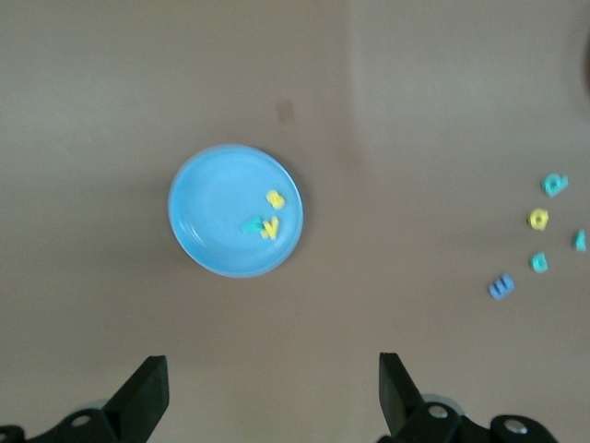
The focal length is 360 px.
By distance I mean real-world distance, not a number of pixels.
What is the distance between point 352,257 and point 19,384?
25.25 inches

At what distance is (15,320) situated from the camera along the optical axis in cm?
61.0

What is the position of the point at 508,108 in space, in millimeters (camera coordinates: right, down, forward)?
(302, -168, 509)

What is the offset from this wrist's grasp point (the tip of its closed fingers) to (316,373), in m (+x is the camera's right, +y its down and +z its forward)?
(0.043, 0.198, 0.463)

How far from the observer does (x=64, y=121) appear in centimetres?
52.3

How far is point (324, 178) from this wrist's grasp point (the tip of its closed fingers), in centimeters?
40.1

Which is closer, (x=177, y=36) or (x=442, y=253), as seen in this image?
(x=177, y=36)

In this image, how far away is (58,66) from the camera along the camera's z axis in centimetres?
50.4

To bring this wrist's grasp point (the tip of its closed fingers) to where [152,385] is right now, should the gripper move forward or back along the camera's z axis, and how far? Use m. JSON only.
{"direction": "back", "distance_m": 0.031}

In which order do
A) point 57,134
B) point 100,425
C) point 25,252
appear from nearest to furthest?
point 100,425 < point 57,134 < point 25,252

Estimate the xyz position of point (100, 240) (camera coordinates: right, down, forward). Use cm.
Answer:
(-31.8, 2.4, 57.0)

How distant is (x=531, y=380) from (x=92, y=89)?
33.74 inches

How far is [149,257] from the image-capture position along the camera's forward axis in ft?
1.89

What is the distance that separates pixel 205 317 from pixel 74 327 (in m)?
0.23

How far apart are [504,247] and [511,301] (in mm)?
96

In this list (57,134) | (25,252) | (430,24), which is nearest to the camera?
(430,24)

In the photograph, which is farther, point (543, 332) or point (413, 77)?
point (543, 332)

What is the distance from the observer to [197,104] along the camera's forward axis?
51.5 cm

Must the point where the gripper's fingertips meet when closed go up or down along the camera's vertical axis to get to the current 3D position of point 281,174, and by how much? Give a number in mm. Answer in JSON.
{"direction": "up", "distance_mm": 136}

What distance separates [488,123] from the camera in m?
0.51

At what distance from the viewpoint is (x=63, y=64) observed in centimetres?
50.3

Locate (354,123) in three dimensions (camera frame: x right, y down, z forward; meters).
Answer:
(0.082, -0.148, 0.518)

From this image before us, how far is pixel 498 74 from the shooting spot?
49.7 cm

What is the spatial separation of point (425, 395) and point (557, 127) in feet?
1.59

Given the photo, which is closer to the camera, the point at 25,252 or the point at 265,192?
the point at 265,192

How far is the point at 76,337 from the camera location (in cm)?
61.7

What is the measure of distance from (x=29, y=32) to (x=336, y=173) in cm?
47.4
